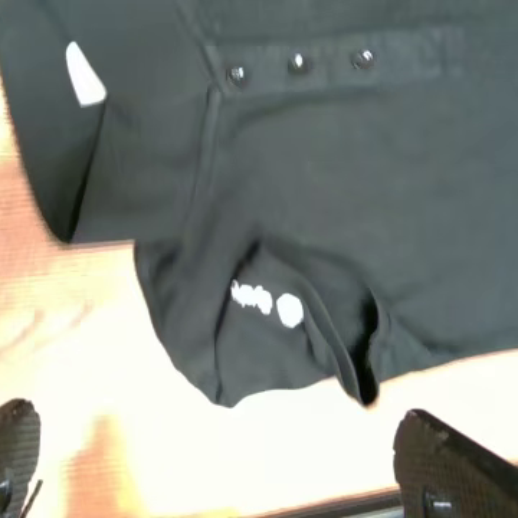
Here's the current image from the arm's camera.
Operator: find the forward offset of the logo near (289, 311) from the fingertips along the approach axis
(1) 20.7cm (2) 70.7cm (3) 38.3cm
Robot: (1) 20.7cm
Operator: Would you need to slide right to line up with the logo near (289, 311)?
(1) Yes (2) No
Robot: (1) Yes
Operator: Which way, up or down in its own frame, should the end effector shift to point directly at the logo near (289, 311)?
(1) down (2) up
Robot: (1) down
